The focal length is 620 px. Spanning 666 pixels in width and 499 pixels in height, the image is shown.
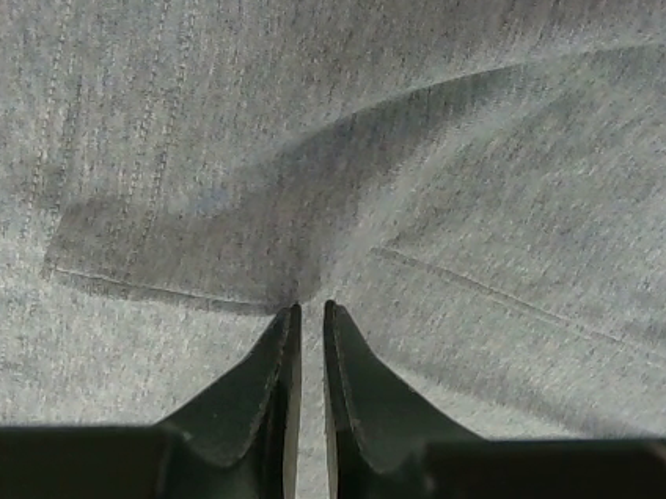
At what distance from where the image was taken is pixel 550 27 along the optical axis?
0.414 ft

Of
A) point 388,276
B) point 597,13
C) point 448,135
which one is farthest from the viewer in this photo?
point 388,276

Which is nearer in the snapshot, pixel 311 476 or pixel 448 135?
pixel 448 135

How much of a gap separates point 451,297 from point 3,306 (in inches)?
5.51

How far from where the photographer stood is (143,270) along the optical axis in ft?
0.539

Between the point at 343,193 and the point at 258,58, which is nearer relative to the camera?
the point at 258,58

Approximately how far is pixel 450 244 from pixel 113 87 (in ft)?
0.321

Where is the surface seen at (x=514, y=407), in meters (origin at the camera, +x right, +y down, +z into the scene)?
(0.068, 0.059, 0.232)

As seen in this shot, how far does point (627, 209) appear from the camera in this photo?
6.63 inches

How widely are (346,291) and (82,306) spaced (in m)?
0.083

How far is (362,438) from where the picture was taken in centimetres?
7.4

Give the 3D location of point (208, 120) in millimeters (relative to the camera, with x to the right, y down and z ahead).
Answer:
(-30, -31, 144)

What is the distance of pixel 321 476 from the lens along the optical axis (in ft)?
0.872

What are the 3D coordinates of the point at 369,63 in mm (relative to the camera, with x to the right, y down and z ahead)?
(8, -41, 134)

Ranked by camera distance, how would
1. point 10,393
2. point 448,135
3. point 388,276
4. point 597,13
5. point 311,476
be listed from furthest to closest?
point 311,476, point 10,393, point 388,276, point 448,135, point 597,13

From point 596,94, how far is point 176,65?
0.324 ft

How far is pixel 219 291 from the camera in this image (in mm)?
171

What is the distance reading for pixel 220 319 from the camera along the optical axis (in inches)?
7.85

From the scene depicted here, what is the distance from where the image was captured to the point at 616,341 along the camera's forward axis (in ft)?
0.670

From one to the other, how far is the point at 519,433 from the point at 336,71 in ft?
0.558

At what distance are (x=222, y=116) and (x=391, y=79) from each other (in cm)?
4.0

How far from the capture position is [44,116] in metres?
0.147
